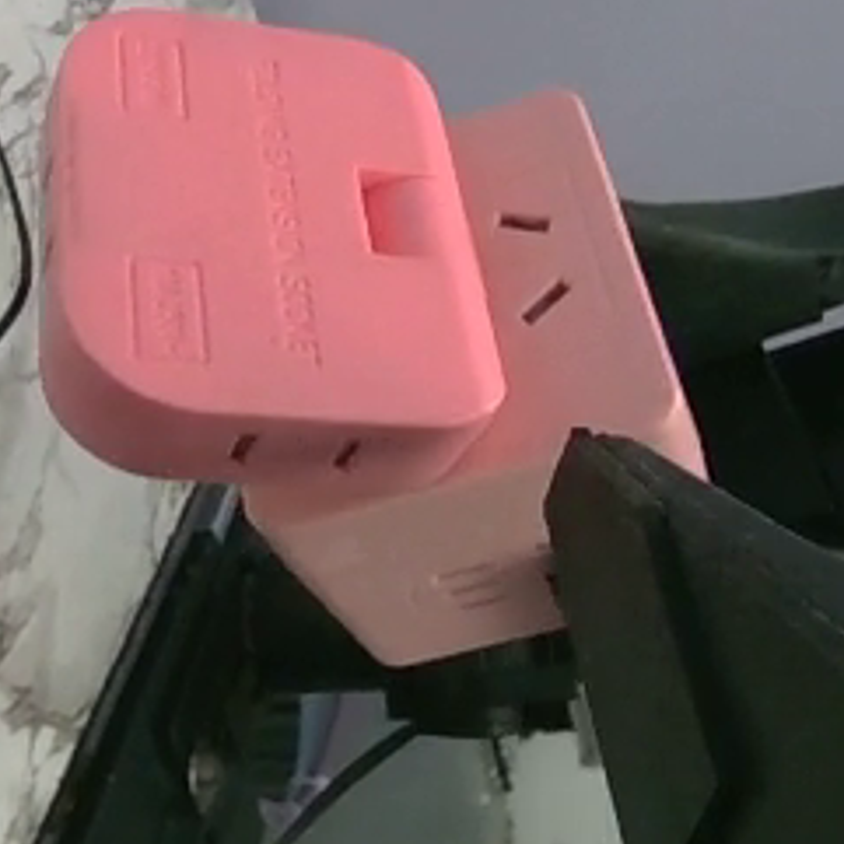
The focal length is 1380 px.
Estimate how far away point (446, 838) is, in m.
0.961
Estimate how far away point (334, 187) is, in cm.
17.3
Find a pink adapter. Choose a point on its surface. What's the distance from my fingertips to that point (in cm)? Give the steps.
Where the fingertips would meet: pixel (162, 464), depth ≈ 14.9 cm
Pink adapter: pixel (264, 292), depth ≈ 16.1 cm
Forward = object depth - fingertip depth = 16.1 - 14.9 = 1.2 cm
Right of the fingertips ≈ 1.1 cm
Down from the fingertips ≈ -1.9 cm
Distance = √(forward² + right² + down²) = √(1.2² + 1.1² + (-1.9)²) = 2.5 cm
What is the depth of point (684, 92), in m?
0.753
